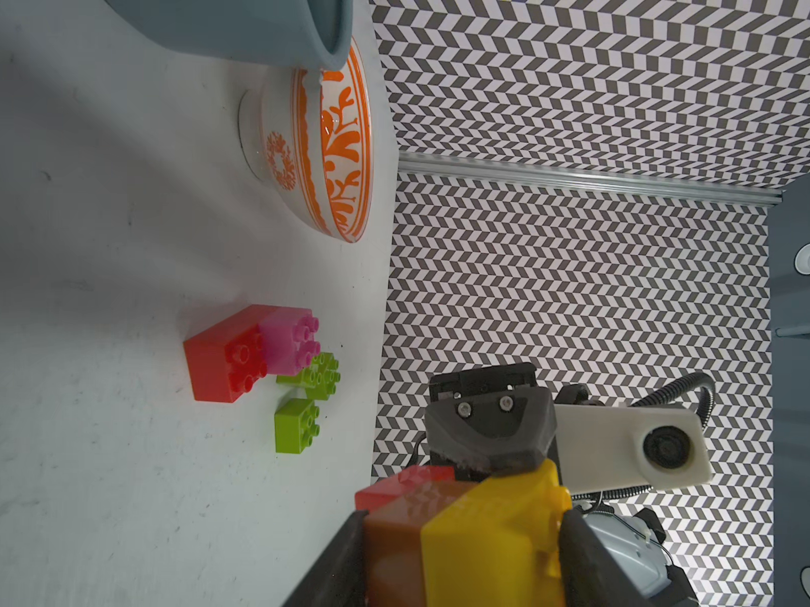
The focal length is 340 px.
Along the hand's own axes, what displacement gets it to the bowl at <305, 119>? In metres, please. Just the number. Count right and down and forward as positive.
[-0.07, -0.10, 0.14]
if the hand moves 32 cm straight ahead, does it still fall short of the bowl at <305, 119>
no
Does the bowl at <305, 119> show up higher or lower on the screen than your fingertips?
higher
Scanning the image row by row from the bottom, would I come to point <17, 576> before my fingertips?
yes
